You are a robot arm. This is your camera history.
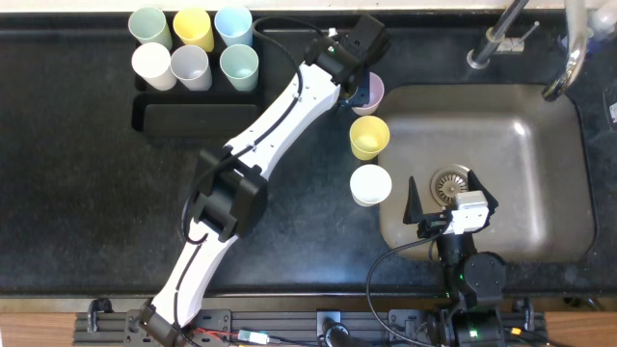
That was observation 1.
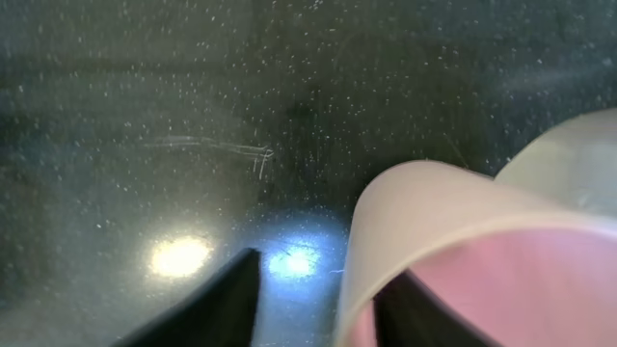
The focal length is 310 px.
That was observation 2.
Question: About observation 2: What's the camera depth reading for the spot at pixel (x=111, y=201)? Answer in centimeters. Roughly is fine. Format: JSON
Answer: {"value_cm": 15}

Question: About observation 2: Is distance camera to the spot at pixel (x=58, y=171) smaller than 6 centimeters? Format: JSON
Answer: {"value": false}

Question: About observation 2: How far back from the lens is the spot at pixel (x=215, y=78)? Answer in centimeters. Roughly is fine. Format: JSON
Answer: {"value_cm": 15}

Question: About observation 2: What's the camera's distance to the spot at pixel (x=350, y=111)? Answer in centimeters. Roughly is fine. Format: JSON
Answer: {"value_cm": 16}

